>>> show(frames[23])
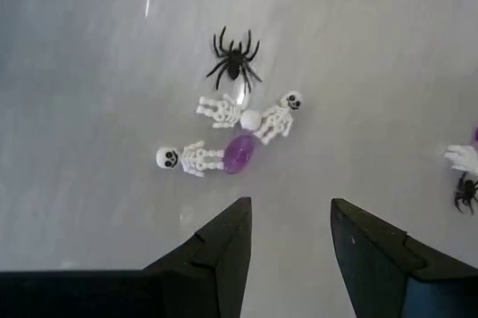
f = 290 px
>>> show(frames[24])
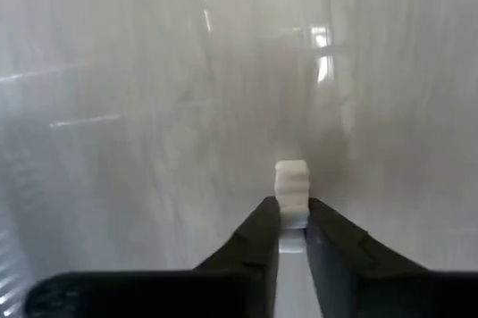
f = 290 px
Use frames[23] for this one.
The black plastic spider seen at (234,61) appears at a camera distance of 15.9 centimeters.
